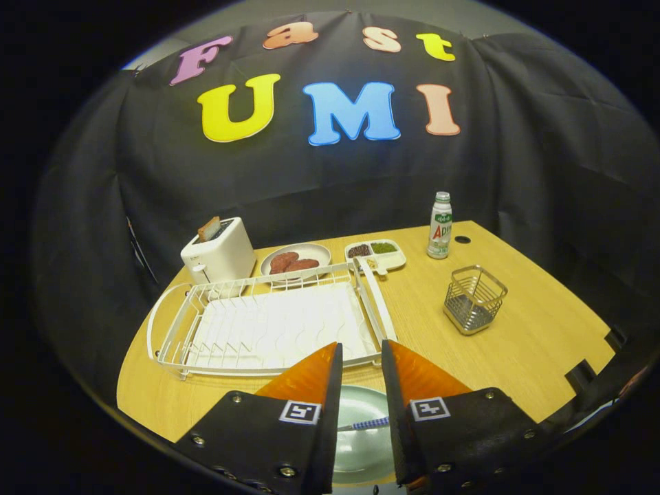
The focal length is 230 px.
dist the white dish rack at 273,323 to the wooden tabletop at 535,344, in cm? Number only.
49.1
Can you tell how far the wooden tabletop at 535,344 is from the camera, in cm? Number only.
21.6
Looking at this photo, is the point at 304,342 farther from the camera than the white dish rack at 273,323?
No
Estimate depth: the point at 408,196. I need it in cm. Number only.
82.7
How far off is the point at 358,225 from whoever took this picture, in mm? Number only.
853
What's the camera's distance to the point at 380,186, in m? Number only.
0.801
